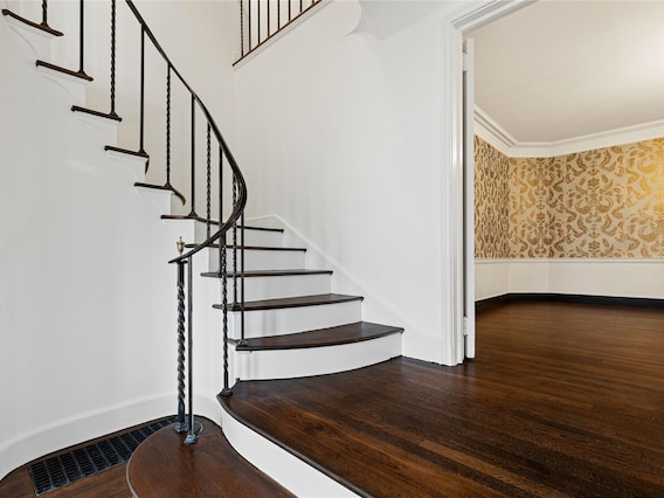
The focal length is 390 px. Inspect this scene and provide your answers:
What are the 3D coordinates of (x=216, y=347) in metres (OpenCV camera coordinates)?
(-0.63, 0.54, 2.11)

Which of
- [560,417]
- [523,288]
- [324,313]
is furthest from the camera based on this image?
[523,288]

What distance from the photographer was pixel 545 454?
1313 mm

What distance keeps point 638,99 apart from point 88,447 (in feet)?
19.4

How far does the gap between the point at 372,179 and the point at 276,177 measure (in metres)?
1.23

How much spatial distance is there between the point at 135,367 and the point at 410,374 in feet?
5.33

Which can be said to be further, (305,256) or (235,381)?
(305,256)

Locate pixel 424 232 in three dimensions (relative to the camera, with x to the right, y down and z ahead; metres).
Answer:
(0.58, -0.11, 2.44)

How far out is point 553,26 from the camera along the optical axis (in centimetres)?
298

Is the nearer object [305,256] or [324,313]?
[324,313]

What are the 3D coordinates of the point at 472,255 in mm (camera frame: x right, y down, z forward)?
(910, 42, 2528)

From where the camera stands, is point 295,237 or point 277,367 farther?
point 295,237

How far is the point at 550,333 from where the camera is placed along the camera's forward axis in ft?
11.0

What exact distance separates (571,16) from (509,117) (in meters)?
2.08

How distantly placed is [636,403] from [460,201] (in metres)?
1.30

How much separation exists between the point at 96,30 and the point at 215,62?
1134 millimetres

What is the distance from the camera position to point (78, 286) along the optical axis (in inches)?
82.2

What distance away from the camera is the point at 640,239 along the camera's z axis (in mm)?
5279

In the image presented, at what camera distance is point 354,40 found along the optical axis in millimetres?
2891

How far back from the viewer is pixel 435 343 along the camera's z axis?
7.81 feet

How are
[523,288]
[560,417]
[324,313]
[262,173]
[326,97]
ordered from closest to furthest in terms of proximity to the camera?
[560,417] → [324,313] → [326,97] → [262,173] → [523,288]

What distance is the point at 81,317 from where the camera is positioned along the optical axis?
209 cm

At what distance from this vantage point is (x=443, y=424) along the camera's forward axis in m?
1.54
